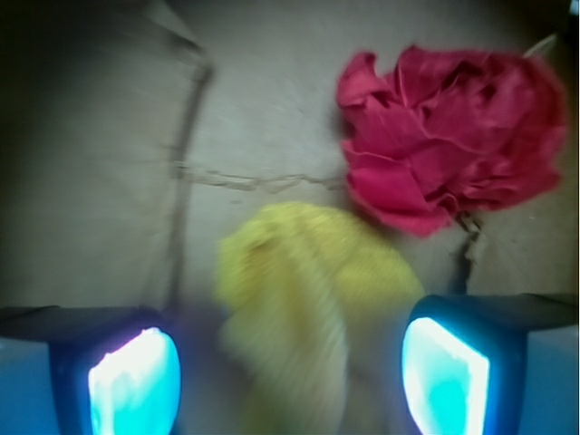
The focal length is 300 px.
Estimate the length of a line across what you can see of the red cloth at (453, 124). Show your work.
True span: about 4.6 cm
Endpoints: (445, 51), (464, 211)
Span in the image = sqrt((464 - 445)^2 + (211 - 51)^2) = 161 px
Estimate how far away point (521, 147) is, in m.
0.071
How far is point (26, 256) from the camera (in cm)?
10.3
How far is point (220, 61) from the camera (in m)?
0.102
